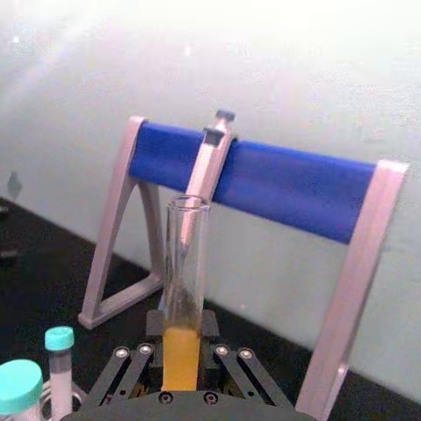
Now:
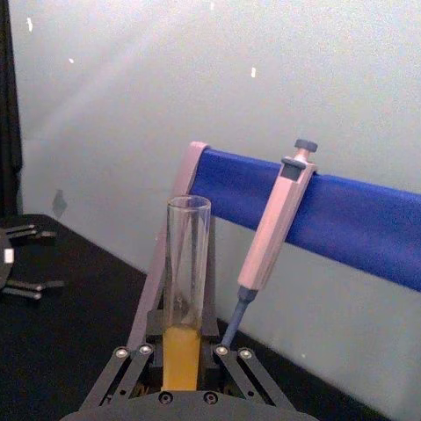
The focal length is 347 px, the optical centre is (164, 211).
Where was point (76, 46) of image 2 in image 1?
[20, 24]
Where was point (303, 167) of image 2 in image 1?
[223, 134]
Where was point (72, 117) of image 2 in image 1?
[21, 97]
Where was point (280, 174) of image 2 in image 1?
[204, 142]
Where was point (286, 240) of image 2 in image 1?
[212, 200]
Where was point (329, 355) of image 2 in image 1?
[263, 303]
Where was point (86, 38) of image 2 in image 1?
[29, 16]
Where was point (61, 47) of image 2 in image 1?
[4, 25]
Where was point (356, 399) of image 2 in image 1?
[286, 338]
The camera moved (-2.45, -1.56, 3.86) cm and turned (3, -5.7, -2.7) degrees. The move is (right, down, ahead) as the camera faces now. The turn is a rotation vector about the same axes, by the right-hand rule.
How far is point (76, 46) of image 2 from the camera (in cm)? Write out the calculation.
Same point in image 1: (20, 24)
Lens distortion: small
With the camera's turn undone = (20, 24) rotated by (-3, 5.7, 2.7) degrees = (70, 47)
Shift in x = 70 − 76 = -6 px, too small to triangulate
Estimated depth ≈ 70.8 cm
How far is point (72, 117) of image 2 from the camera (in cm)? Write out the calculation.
Same point in image 1: (21, 97)
Lens distortion: small
With the camera's turn undone = (21, 97) rotated by (-3, 5.7, 2.7) degrees = (67, 115)
Shift in x = 67 − 72 = -5 px, too small to triangulate
Estimated depth ≈ 76.0 cm
